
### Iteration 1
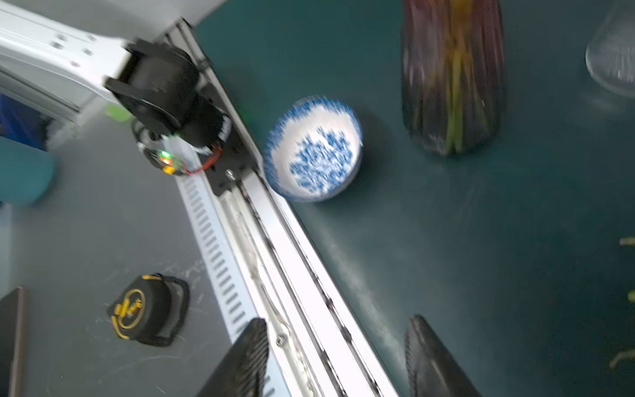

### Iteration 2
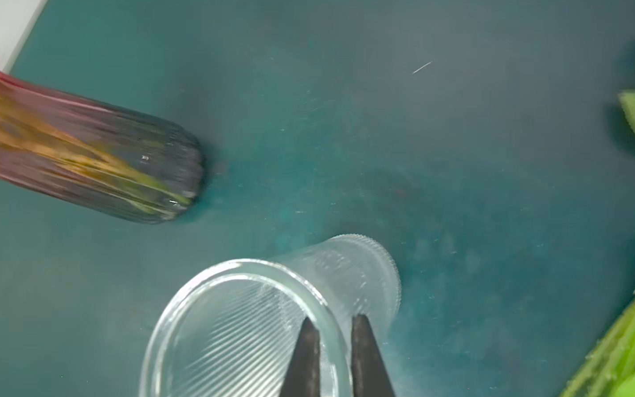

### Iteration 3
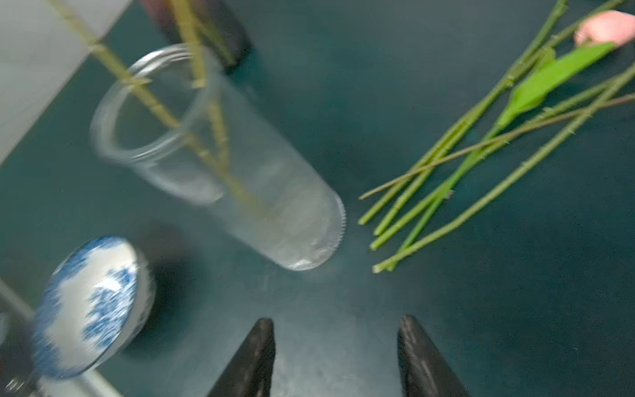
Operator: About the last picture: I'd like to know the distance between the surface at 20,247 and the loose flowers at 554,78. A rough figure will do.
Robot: 0.70m

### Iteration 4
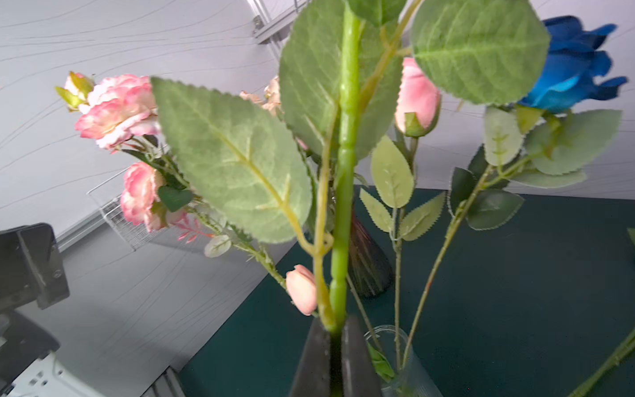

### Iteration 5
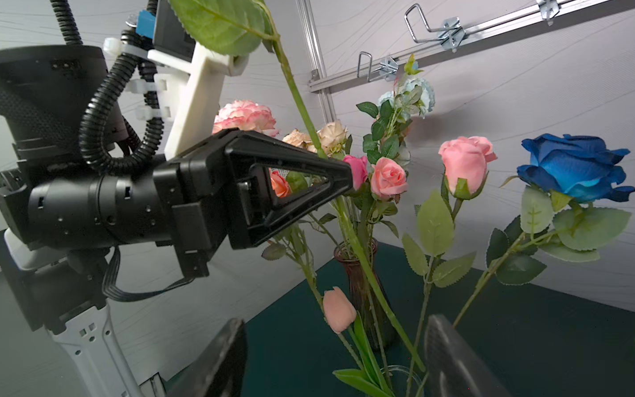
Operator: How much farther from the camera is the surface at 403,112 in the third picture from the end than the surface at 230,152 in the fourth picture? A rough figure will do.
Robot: 0.26m
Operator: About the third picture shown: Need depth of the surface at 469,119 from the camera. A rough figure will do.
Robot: 0.30m
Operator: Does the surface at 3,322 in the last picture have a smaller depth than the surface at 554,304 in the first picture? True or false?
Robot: false
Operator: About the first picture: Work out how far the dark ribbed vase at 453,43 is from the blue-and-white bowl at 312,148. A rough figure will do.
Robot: 0.19m
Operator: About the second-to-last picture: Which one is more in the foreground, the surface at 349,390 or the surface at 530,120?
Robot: the surface at 349,390
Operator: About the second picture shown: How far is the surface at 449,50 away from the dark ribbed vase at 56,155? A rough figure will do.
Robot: 0.36m
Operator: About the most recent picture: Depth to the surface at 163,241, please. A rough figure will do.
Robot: 0.20m
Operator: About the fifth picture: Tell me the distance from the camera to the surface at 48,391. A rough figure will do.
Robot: 0.72m
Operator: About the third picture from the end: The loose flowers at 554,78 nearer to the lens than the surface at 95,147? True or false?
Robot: true
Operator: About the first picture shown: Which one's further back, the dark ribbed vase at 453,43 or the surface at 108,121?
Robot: the surface at 108,121
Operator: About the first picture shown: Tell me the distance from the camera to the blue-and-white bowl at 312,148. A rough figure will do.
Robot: 0.37m
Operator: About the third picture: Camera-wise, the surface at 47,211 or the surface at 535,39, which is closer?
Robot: the surface at 535,39
